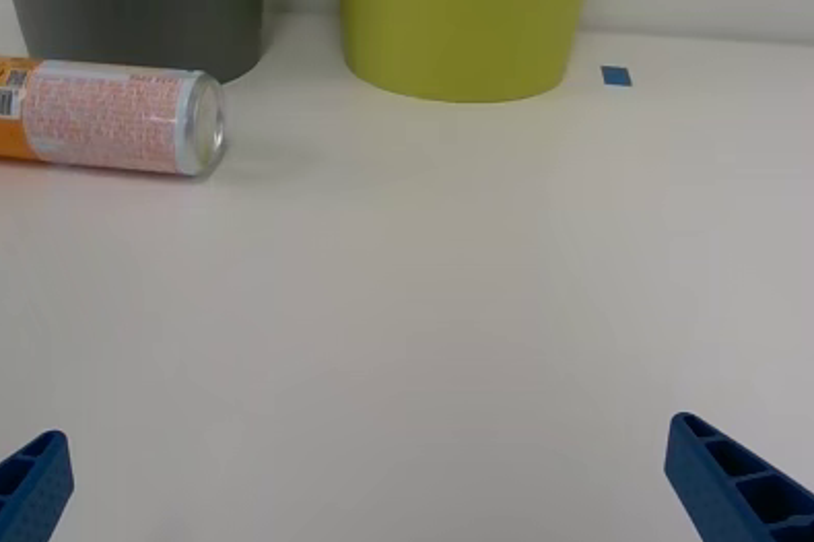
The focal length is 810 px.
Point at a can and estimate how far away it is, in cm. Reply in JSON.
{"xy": [52, 112], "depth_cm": 39.5}
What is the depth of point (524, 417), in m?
0.276
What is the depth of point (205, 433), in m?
0.265
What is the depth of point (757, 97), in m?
0.546
